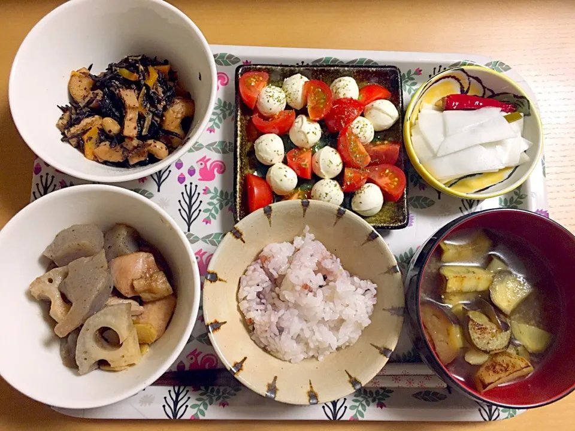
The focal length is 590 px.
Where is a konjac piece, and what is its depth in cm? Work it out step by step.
Position in the image: (85, 290)
Opposite edges: (65, 336), (102, 249)
Apparent span = sqrt((102 - 65)^2 + (336 - 249)^2) = 95 px
True span: about 5.2 cm
Distance = focal length * true span / apparent span = 590 * 5.2 / 95 = 32.3 cm
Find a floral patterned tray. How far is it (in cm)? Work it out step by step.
Position in the image: (215, 218)
Opposite edges: (287, 419), (315, 52)
Apparent span = sqrt((315 - 287)^2 + (419 - 52)^2) = 368 px
True span: about 25.1 cm
Distance = focal length * true span / apparent span = 590 * 25.1 / 368 = 40.2 cm
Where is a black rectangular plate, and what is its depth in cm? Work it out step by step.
Position in the image: (326, 75)
Opposite edges: (235, 128), (402, 133)
Apparent span = sqrt((402 - 235)^2 + (133 - 128)^2) = 167 px
True span: about 11.7 cm
Distance = focal length * true span / apparent span = 590 * 11.7 / 167 = 41.3 cm
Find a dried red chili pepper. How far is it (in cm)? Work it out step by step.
Position in the image: (472, 103)
Opposite edges: (438, 101), (516, 107)
Apparent span = sqrt((516 - 438)^2 + (107 - 101)^2) = 78 px
True span: about 5.5 cm
Distance = focal length * true span / apparent span = 590 * 5.5 / 78 = 41.6 cm
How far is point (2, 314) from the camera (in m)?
0.321
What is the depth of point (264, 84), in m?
0.408
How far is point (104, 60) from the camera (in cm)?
38.6
